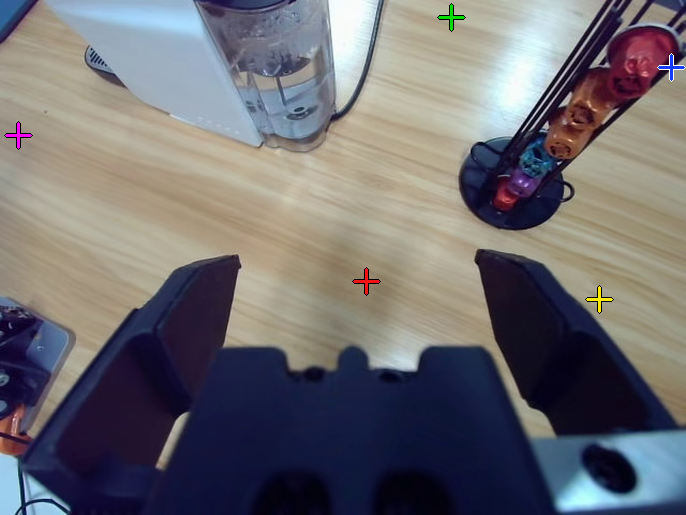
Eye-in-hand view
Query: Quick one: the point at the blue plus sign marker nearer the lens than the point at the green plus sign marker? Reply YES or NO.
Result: YES
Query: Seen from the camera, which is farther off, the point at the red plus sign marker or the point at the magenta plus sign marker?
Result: The point at the magenta plus sign marker
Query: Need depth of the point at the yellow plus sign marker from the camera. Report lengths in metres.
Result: 0.325 meters
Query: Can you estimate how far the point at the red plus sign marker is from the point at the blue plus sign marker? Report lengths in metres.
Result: 0.264 meters
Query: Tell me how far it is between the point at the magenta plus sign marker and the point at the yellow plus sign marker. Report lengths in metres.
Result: 0.720 meters
